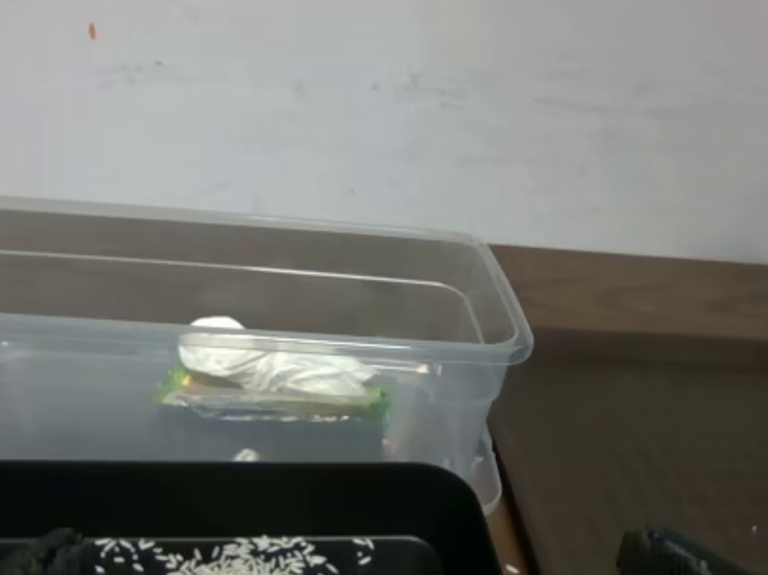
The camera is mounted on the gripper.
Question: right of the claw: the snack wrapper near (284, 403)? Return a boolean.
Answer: false

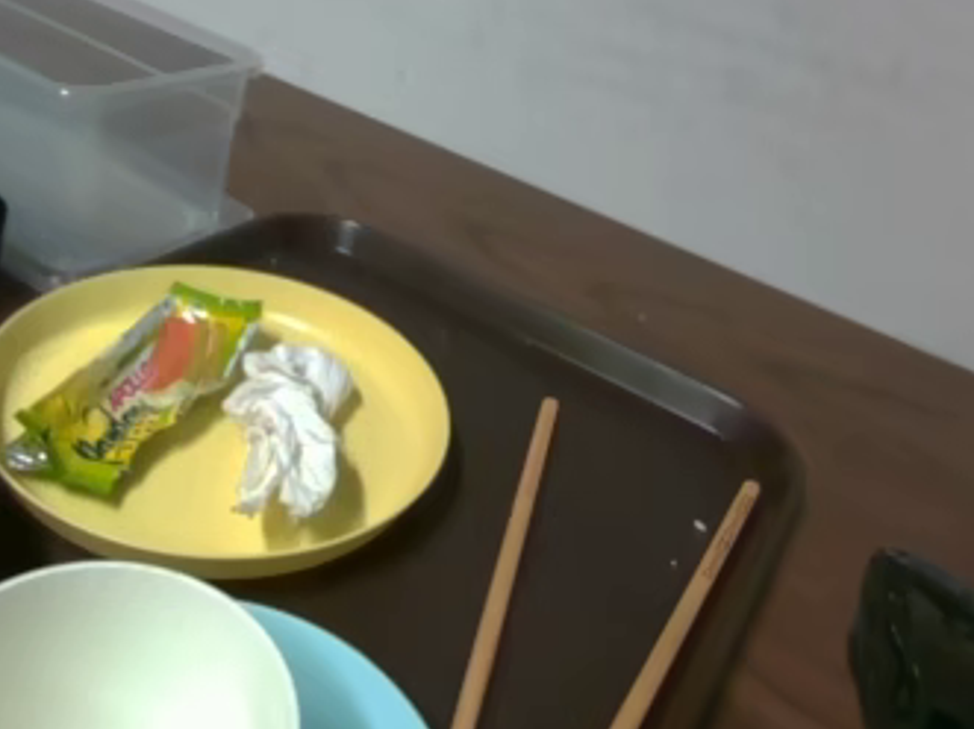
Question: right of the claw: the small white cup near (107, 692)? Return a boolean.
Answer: false

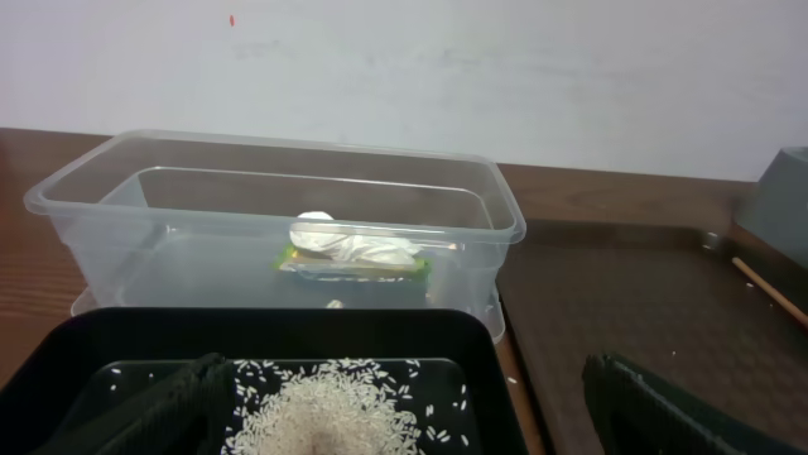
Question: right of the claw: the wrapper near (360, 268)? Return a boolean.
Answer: false

